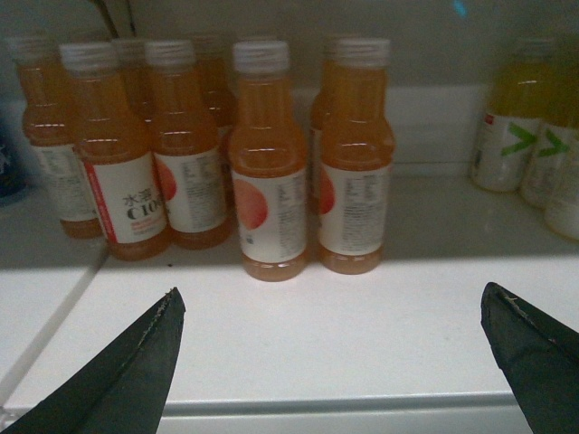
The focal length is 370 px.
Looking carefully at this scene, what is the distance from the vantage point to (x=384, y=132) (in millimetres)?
298

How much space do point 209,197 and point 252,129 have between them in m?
0.102

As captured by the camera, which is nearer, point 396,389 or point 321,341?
point 396,389

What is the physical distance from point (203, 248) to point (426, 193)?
29.7 cm

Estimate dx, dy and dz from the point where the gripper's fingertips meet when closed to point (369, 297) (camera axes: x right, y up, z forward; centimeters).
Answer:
(5.4, -4.0, 22.1)

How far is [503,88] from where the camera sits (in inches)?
16.62

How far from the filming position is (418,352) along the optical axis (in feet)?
0.883

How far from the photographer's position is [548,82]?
39.9 centimetres

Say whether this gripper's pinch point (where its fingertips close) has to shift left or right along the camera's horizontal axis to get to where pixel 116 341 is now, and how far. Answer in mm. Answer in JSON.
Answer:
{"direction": "left", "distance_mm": 48}

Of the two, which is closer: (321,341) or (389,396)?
(389,396)

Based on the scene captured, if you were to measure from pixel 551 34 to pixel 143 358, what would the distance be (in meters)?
0.556

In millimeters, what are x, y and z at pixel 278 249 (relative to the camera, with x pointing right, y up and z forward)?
(-17, -20, 320)

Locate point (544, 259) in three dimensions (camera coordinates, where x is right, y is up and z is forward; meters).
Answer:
(0.245, -0.033, 0.363)

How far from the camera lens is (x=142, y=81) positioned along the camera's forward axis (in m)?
0.328

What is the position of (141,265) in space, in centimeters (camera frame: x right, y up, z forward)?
(-15.4, -3.9, 36.0)

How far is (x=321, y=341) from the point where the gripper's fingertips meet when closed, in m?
0.191

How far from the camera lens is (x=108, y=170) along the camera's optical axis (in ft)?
1.027

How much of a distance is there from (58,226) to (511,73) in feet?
1.802

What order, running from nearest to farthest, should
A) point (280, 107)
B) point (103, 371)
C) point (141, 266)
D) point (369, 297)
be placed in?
1. point (103, 371)
2. point (280, 107)
3. point (369, 297)
4. point (141, 266)

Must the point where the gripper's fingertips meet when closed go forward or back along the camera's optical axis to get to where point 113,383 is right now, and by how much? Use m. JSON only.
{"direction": "back", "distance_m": 0.033}

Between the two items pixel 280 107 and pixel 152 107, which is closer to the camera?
pixel 280 107

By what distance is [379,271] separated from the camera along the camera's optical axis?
350 mm

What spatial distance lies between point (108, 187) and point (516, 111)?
0.441 meters

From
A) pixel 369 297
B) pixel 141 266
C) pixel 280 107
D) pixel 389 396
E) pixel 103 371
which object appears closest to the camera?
pixel 103 371

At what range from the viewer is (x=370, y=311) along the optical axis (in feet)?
1.004

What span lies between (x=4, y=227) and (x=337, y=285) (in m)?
0.390

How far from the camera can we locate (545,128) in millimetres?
405
